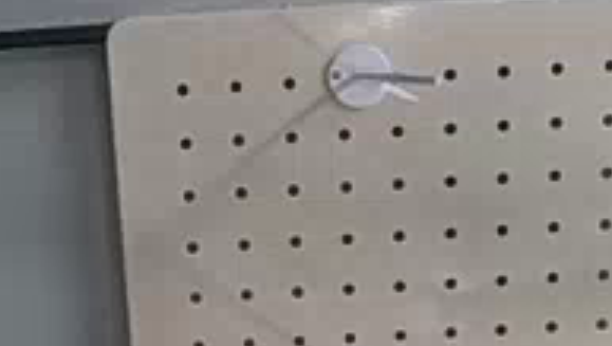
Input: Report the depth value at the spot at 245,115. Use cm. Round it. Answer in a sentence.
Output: It's 38cm away.
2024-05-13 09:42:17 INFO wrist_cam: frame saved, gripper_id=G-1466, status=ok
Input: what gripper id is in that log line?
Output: G-1466
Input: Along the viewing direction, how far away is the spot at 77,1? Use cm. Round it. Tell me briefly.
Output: Approximately 38cm.
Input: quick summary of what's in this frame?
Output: A pale board with rows of small dark holes and a round white hook piece near the top, with a grey area along the left side.
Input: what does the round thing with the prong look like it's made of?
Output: The round base looks like white plastic, and the prong looks like grey metal.
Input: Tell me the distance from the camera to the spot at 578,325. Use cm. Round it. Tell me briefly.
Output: About 41cm from the camera.
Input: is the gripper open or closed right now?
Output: Can't tell, no gripper fingers are visible in this shot.
